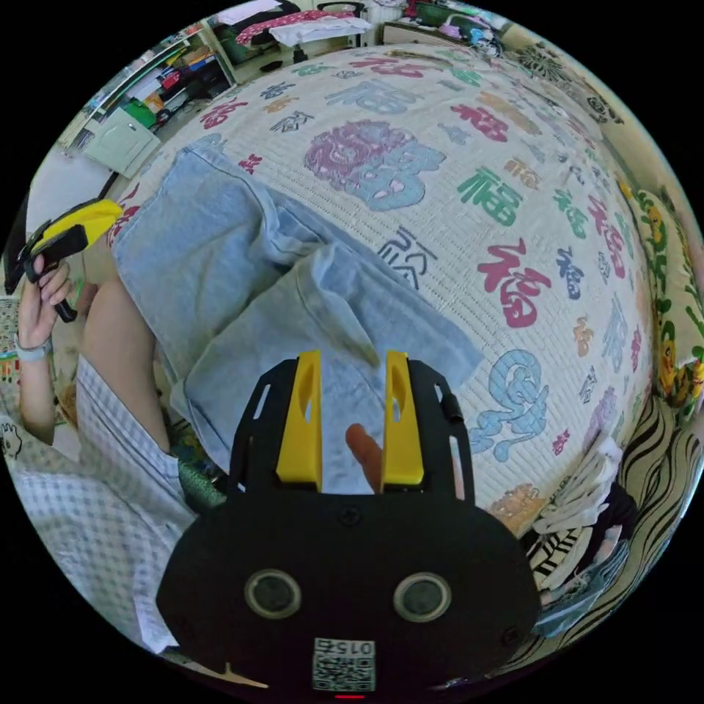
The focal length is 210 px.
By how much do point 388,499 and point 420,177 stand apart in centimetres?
40.9

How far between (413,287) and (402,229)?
9.1 cm

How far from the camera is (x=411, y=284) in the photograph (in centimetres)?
27.6

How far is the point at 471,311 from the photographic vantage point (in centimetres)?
27.5

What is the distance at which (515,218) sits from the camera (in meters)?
0.251

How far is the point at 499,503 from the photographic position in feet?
1.016

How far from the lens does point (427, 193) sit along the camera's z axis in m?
0.258

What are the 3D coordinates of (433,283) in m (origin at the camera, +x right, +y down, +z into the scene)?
(0.117, -0.109, 0.275)

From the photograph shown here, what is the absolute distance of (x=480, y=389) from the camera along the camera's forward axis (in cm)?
28.5

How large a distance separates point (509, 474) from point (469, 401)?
0.686 ft

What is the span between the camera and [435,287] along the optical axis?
0.905ft

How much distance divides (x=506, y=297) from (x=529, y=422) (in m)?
0.229

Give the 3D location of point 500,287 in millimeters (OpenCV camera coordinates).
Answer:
(233, -112, 267)

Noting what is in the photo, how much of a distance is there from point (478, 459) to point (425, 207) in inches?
16.85

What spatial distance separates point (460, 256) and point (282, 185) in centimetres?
31.3

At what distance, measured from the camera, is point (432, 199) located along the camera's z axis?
25.9cm

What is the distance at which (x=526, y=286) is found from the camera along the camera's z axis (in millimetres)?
262

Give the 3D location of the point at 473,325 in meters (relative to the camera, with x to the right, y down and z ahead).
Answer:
(0.180, -0.050, 0.277)
